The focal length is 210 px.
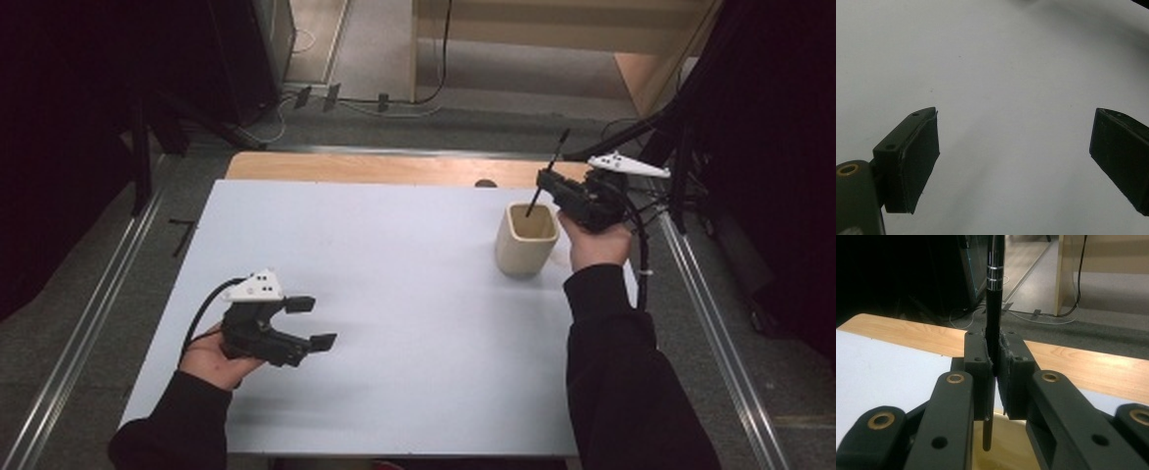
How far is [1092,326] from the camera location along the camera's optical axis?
1496 millimetres

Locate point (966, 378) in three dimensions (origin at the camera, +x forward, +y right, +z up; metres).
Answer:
(0.074, -0.009, -0.009)

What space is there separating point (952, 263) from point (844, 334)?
1.064 metres

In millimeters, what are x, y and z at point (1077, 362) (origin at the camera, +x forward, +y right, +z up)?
(360, 139, -17)

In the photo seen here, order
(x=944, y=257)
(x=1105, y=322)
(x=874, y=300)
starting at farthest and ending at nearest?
(x=1105, y=322), (x=944, y=257), (x=874, y=300)

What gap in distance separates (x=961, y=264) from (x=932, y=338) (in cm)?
108.3

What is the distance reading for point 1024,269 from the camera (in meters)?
2.330

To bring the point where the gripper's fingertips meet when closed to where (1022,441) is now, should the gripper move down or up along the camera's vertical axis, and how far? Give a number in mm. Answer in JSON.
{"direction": "down", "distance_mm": 65}

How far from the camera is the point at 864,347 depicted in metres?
0.436

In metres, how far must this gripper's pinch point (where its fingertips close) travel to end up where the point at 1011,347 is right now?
0.026

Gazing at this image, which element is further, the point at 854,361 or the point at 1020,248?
the point at 1020,248

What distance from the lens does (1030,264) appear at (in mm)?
2383

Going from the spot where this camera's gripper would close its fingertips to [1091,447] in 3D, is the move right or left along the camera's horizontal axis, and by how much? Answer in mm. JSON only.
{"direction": "right", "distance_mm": 22}

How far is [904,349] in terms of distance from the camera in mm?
415

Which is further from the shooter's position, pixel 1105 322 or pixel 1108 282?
pixel 1108 282

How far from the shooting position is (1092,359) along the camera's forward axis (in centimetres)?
36.0

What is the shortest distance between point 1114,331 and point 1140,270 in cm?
40.1

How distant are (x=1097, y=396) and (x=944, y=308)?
1.520m

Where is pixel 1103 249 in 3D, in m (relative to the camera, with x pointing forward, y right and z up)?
(1.382, 0.690, 0.646)

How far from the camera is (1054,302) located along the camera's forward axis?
1.601 metres

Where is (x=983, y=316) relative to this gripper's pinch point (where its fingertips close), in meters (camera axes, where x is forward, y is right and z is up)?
(1.549, -0.075, 0.285)

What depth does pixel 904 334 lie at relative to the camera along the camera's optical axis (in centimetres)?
49.4

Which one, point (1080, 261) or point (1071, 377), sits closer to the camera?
point (1071, 377)

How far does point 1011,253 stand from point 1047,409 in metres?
2.978

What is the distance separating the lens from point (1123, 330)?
1429 millimetres

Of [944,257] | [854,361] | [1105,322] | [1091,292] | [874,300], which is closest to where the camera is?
[854,361]

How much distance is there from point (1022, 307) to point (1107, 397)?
1545mm
